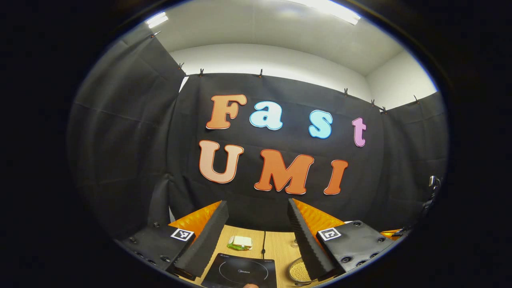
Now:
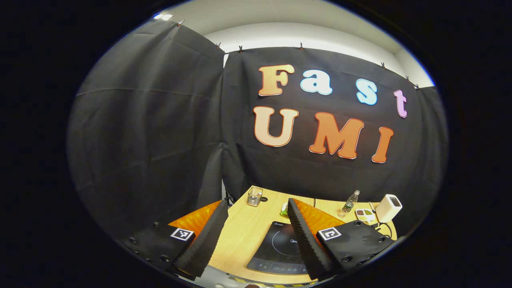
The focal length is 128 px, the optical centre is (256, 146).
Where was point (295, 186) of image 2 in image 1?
[243, 222]
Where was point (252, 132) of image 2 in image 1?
[197, 167]
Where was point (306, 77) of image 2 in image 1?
[257, 110]
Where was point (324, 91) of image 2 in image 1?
[273, 126]
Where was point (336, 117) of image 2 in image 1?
[283, 154]
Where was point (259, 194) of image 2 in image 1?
hidden
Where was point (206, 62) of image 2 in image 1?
[162, 84]
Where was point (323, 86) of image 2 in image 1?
[273, 120]
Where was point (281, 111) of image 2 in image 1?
[226, 147]
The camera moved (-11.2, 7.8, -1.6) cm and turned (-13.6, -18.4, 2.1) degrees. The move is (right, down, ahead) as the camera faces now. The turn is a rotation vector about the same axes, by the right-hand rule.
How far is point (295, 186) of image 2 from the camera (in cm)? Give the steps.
In image 1: (243, 222)
Lens distortion: too large to triangulate
Depth by eye ≈ 92.9 cm
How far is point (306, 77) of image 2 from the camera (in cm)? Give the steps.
In image 1: (257, 110)
Lens distortion: too large to triangulate
Depth by eye ≈ 74.3 cm
